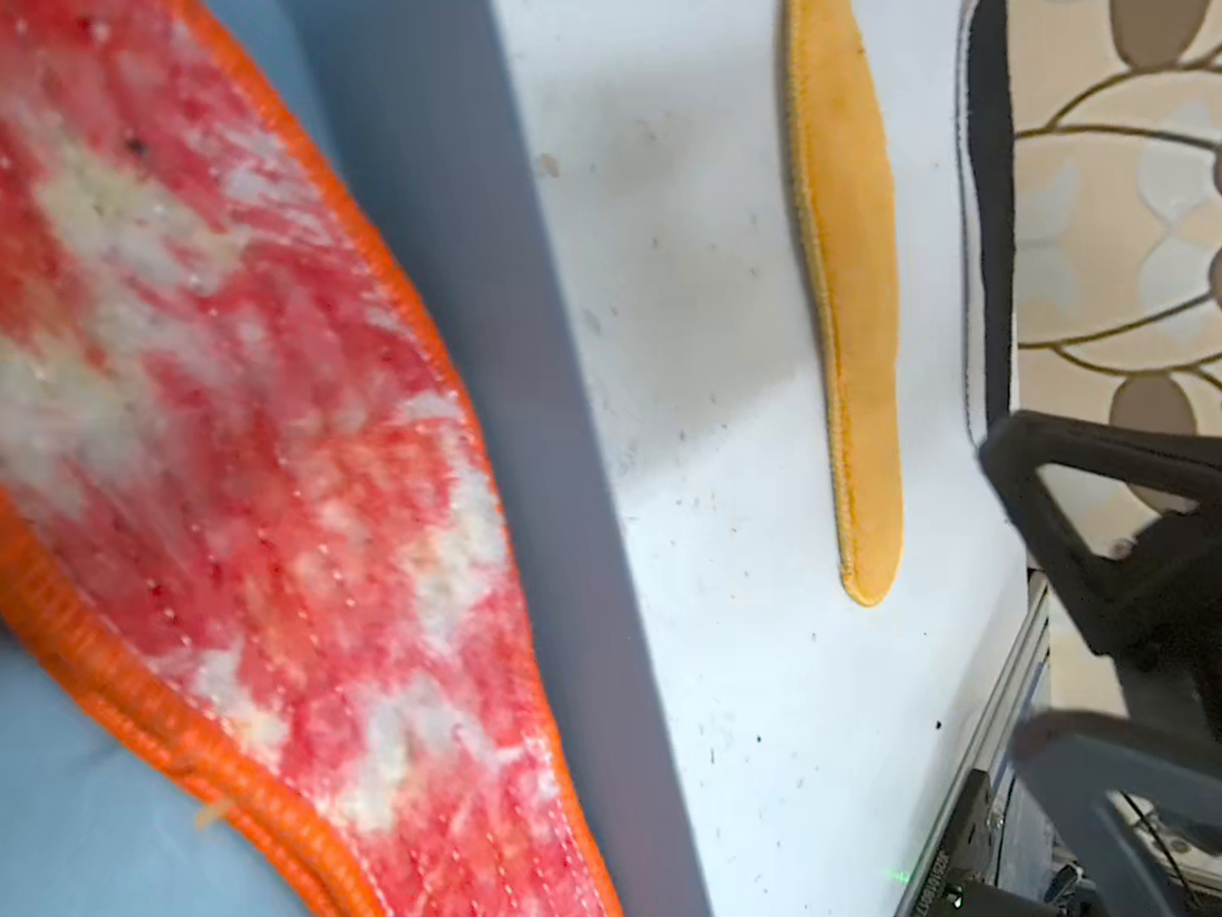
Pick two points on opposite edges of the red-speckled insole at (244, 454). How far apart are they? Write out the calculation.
Actual size ≈ 7.2 cm
Opposite edges: (6, 613), (431, 330)
Size in pixels = sqrt((431 - 6)^2 + (613 - 330)^2) = 511 px
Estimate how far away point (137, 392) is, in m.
0.107
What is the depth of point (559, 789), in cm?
18.3
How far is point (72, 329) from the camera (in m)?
0.101
